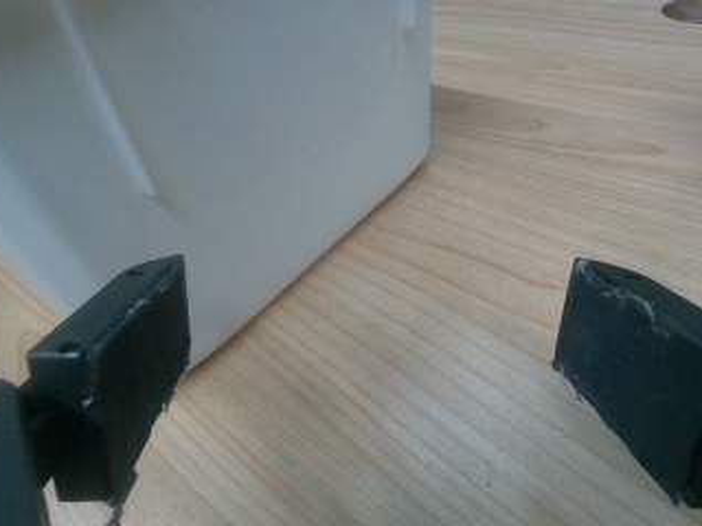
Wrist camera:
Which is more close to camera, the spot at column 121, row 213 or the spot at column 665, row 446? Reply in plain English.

The closer one is the spot at column 665, row 446.

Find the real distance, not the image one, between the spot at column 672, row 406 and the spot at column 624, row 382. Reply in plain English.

About 0.010 m apart.

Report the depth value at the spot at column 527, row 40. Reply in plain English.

Maybe 0.303 m.

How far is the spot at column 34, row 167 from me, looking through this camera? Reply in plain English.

Depth: 0.087 m.

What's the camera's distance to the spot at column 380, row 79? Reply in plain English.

Looks like 0.161 m.

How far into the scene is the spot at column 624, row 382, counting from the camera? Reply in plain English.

The depth is 0.080 m.

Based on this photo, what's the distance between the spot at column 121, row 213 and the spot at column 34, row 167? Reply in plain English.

Best guess: 0.021 m.

